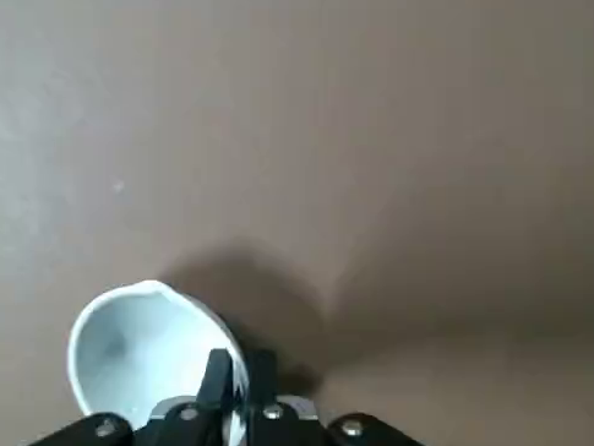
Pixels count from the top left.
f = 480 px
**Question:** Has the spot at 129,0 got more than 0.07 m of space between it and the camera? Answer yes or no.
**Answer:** yes

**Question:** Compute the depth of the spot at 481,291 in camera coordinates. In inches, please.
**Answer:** 6.0 in

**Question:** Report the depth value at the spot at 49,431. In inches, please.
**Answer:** 7.5 in

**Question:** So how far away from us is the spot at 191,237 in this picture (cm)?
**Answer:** 16.0 cm

